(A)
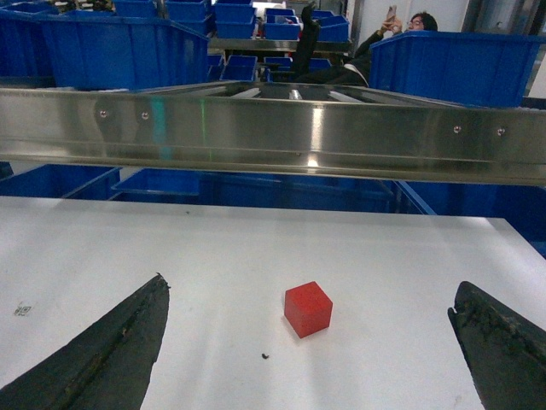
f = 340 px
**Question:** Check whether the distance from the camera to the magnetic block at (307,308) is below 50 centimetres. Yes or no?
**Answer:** yes

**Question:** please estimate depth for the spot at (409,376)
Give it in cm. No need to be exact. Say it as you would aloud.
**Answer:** thirty-one centimetres

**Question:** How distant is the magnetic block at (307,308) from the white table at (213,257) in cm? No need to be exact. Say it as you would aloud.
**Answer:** seventeen centimetres

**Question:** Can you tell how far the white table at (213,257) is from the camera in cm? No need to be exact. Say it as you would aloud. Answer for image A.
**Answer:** forty-five centimetres

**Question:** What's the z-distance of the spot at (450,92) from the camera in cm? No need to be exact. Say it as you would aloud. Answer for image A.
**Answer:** ninety centimetres

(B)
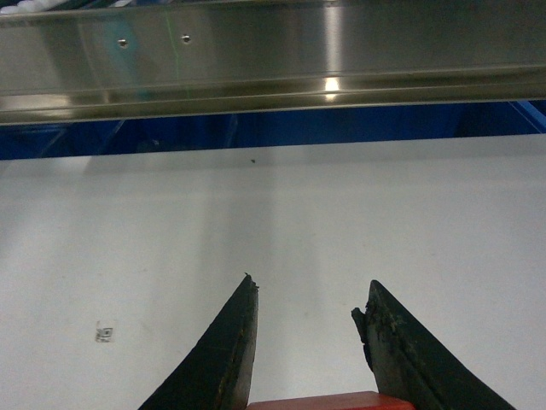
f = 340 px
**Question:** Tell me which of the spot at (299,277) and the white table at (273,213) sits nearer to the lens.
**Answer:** the spot at (299,277)

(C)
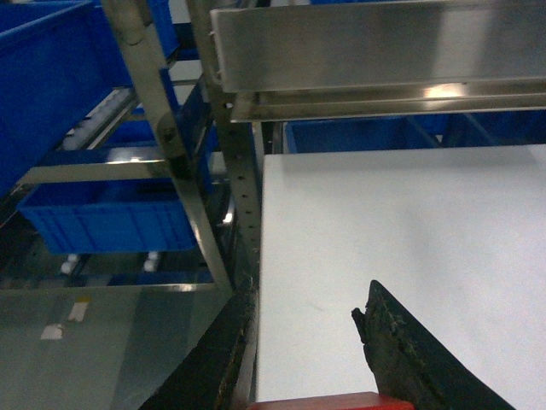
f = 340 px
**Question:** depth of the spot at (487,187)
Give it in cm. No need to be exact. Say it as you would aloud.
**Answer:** thirty-nine centimetres

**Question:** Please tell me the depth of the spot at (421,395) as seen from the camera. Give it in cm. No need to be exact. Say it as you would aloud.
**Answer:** seven centimetres

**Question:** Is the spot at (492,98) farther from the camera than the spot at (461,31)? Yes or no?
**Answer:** yes

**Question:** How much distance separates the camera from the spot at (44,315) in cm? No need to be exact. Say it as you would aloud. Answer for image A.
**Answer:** thirty-five centimetres

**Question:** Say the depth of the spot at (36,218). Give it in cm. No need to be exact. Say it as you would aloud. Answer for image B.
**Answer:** thirty-nine centimetres

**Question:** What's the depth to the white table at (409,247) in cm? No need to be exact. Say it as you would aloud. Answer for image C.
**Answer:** thirty-four centimetres

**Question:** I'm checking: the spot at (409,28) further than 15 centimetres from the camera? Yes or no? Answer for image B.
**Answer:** yes

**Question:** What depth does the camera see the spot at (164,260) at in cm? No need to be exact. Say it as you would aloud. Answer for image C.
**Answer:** ninety-six centimetres

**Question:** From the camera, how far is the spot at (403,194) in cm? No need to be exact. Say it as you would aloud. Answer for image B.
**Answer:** thirty-eight centimetres

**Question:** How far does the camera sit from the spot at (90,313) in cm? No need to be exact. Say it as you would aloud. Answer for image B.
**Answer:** thirty-one centimetres

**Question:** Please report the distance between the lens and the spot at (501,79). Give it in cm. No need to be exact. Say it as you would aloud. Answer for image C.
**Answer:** thirty-two centimetres

